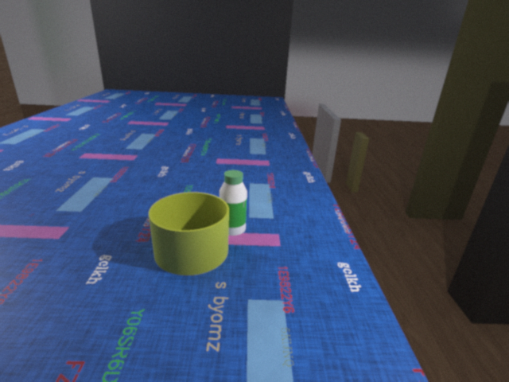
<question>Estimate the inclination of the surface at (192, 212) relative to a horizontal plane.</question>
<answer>89 deg.</answer>
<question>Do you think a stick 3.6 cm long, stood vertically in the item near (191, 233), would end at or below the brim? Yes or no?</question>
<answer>Yes.</answer>
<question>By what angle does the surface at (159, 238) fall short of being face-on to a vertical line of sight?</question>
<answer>89 deg.</answer>
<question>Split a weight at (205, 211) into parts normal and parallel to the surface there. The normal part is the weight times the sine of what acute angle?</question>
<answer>1 deg.</answer>
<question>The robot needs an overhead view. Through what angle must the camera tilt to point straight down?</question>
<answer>64 deg.</answer>
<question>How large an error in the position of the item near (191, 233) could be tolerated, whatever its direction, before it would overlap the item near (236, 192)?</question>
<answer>1.1 cm.</answer>
